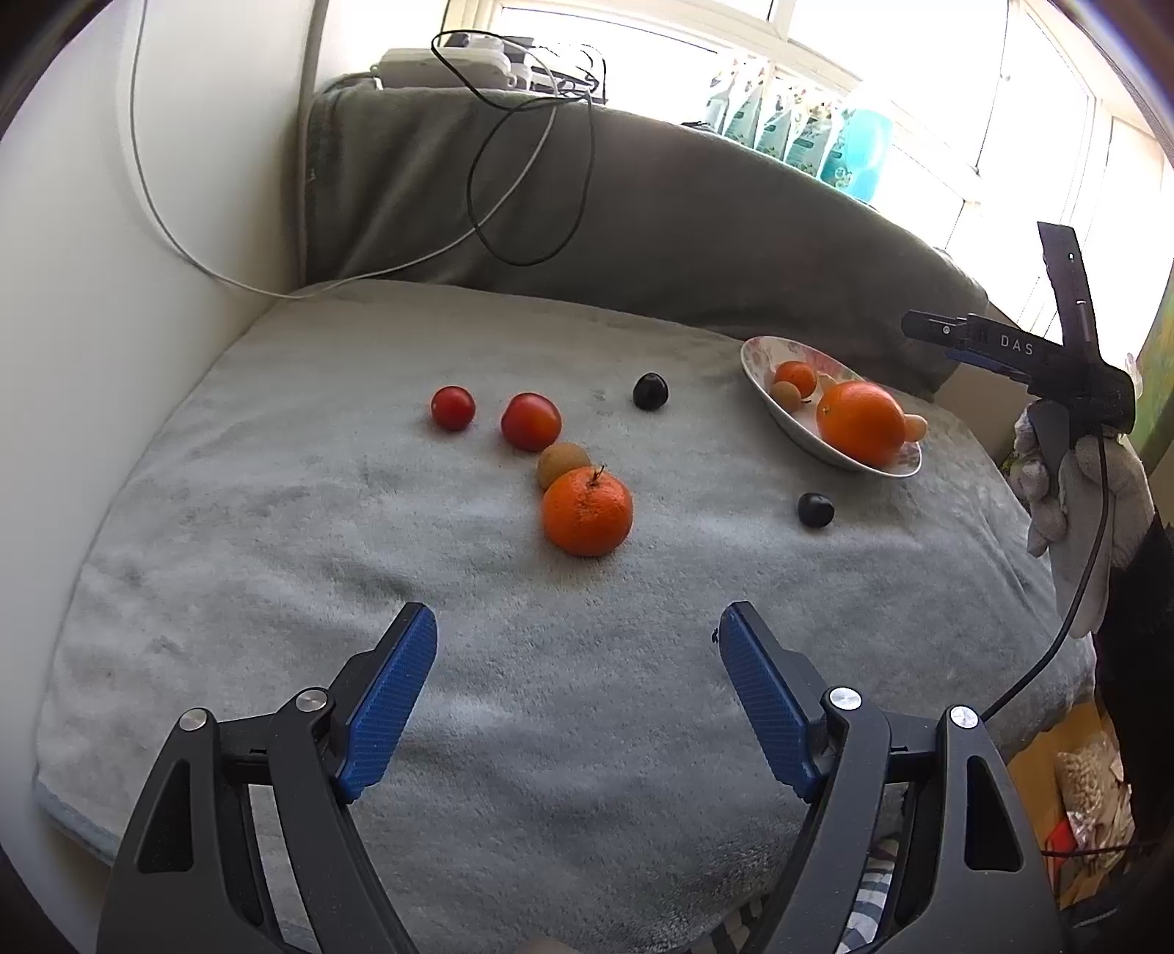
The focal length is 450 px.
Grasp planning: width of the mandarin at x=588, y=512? about 0.041 m
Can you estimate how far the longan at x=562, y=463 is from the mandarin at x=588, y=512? about 0.041 m
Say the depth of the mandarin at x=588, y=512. about 0.189 m
